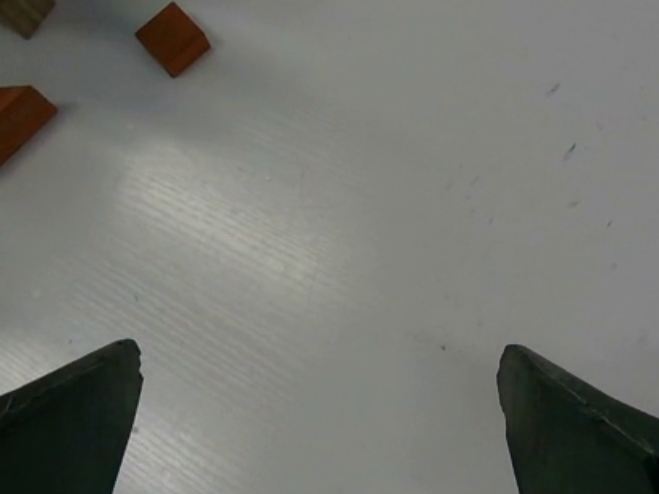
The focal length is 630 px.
> Estimate the camera's range to pixel <323, 118>.
Around 34.9 centimetres.
> camera to pixel <422, 35> distance pls
Around 35.4 centimetres.
> how far away is pixel <104, 402> from the camera in this shot
Around 12.7 centimetres.
> I'd like to know which is nearer the camera: pixel <501, 225> or pixel <544, 423>.
Pixel <544, 423>.
> What's the camera depth reading for pixel <562, 313>?
Around 30.7 centimetres.
